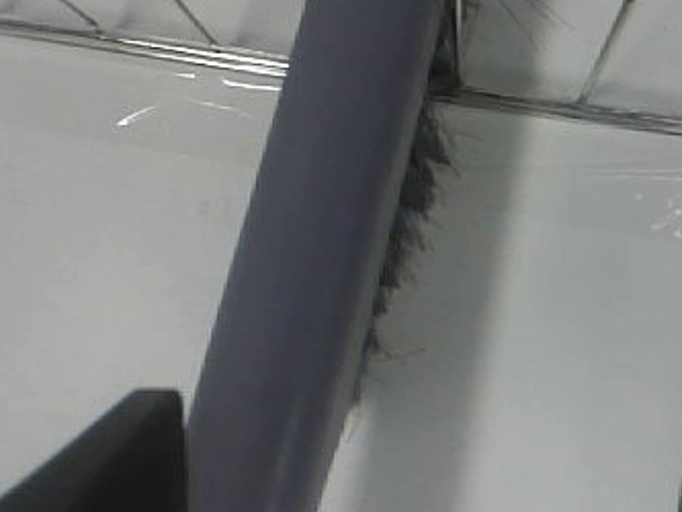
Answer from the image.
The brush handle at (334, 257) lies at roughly 21.4 centimeters from the camera.
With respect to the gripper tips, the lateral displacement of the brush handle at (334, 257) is 1.9 centimeters to the left.
